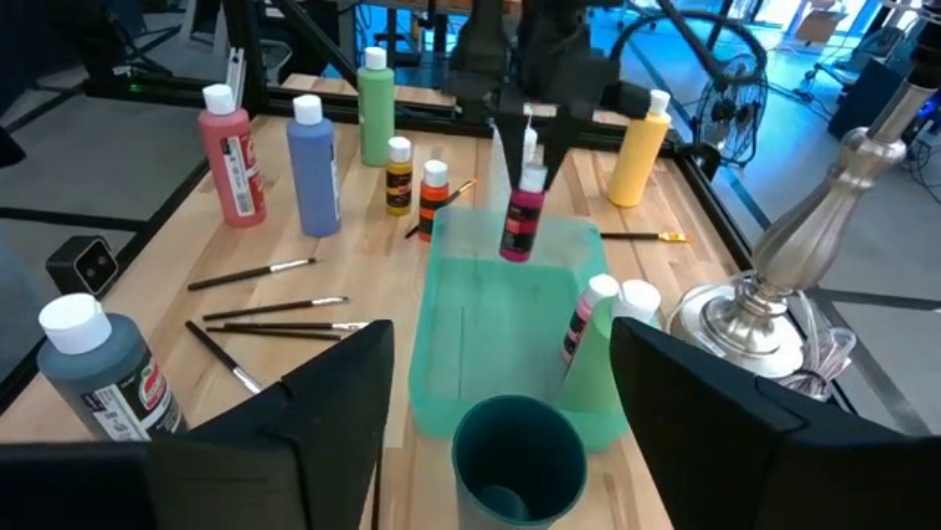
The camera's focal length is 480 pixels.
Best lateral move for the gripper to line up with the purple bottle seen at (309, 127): left.
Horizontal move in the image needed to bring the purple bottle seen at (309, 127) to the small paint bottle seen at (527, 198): right.
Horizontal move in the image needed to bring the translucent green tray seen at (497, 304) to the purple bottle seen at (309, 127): left.
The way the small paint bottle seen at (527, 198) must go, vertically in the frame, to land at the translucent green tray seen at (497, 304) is down.
